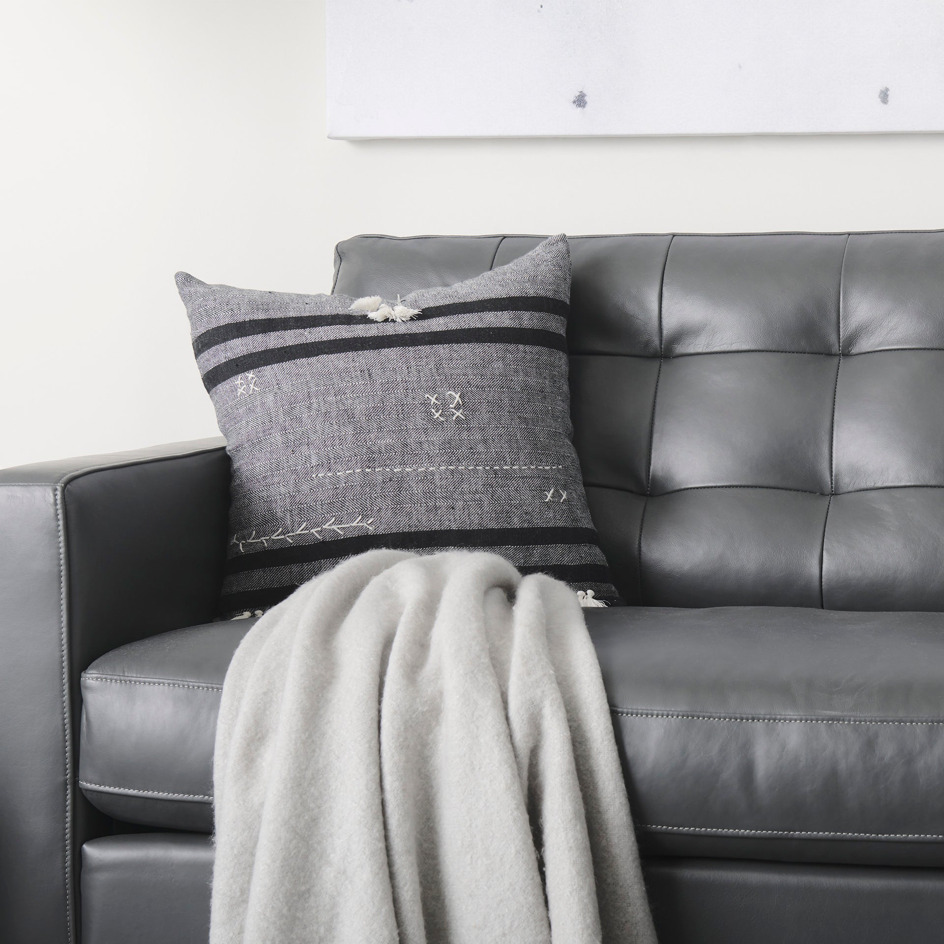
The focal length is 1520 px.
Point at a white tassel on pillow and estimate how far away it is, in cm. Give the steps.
Position in the image: (383, 309)
Endpoints: (351, 305), (419, 313)
Span in pixels = √((419 − 351)² + (313 − 305)²) = 68 px
Real span ≈ 8.7 cm
Depth = focal length × real span ÷ span in pixels = 1520 × 8.7 ÷ 68 = 194.5 cm
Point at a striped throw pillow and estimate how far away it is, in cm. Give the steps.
Position in the image: (396, 425)
Endpoints: (218, 421), (569, 432)
Span in pixels = √((569 − 218)² + (432 − 421)²) = 351 px
Real span ≈ 42.6 cm
Depth = focal length × real span ÷ span in pixels = 1520 × 42.6 ÷ 351 = 184.5 cm
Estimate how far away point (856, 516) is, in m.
1.935
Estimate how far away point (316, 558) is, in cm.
178.9
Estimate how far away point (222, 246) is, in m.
2.656
